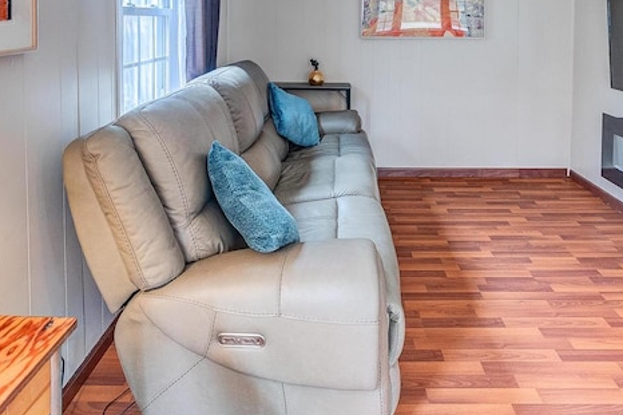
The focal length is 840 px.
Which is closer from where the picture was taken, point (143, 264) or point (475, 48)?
point (143, 264)

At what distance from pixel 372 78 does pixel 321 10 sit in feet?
2.14

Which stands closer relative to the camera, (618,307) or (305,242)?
(305,242)

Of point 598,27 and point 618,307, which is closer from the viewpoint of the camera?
point 618,307

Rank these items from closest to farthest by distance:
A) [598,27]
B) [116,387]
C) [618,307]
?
1. [116,387]
2. [618,307]
3. [598,27]

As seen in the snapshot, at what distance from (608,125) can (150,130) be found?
12.0 feet

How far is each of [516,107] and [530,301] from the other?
317cm

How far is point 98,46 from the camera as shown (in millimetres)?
3057

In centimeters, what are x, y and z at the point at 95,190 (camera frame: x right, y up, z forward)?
(-60, 5, 236)

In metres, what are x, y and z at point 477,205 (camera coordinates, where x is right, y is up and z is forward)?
(1.12, 0.01, 5.64)

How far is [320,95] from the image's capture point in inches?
235

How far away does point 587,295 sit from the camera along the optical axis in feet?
12.4

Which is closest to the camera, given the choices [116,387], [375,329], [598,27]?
[375,329]

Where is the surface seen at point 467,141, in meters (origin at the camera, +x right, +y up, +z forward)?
(1.23, 0.52, 6.63)

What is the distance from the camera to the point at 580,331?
334cm

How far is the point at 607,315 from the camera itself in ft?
11.5

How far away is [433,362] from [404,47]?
3.88 metres

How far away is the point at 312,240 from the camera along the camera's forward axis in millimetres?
2830

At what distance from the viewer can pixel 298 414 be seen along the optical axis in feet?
7.97

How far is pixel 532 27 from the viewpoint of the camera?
6429mm

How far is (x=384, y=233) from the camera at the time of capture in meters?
3.07

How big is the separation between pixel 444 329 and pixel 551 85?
371cm

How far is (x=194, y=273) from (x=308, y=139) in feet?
8.66
